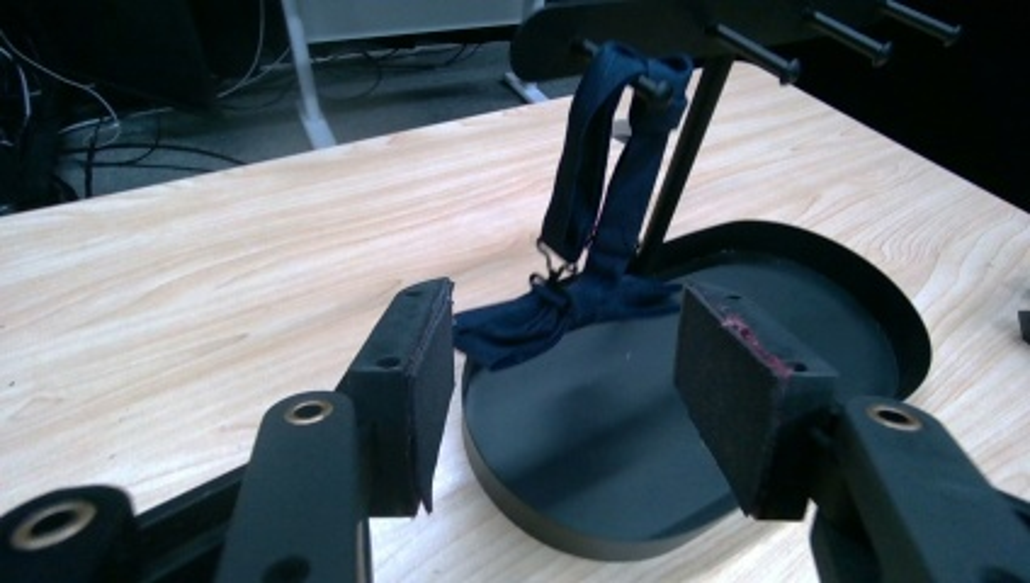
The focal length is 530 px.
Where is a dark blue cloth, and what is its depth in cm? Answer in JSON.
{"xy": [508, 331], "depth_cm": 20.0}
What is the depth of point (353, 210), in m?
0.392
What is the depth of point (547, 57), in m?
0.169
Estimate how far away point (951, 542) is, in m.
0.048
